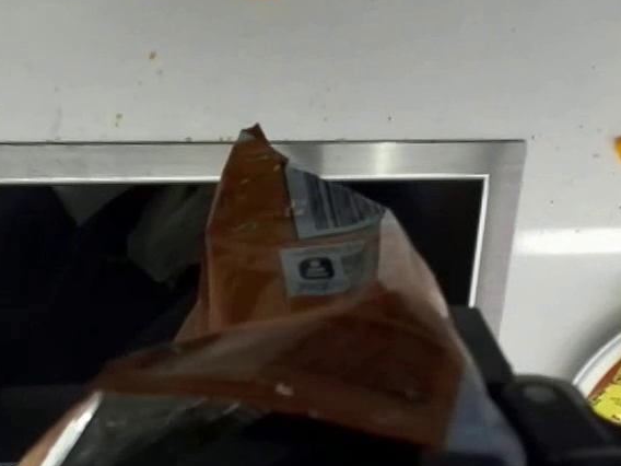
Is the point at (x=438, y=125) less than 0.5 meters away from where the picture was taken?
Yep
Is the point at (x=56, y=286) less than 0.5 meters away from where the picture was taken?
Yep
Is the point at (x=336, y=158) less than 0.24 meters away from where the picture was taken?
Nope
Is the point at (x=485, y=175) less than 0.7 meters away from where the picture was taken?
Yep
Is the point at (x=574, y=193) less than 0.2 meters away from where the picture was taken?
Nope
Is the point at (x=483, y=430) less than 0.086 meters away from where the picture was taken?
Nope
